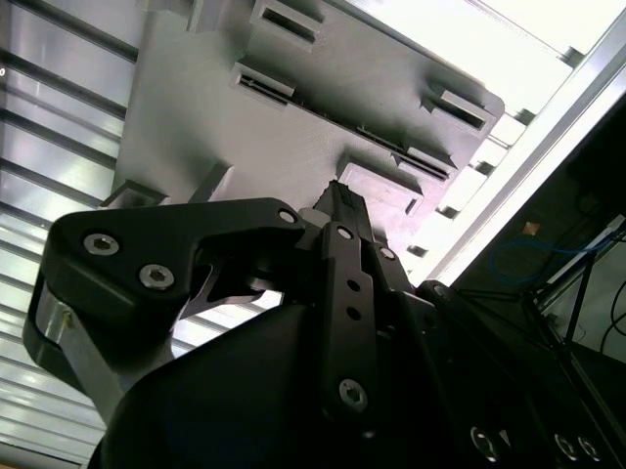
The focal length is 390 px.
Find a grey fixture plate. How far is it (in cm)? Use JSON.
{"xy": [268, 97], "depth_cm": 21.8}
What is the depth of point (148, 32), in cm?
22.7
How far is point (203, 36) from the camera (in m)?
0.23
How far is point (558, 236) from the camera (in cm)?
120.4
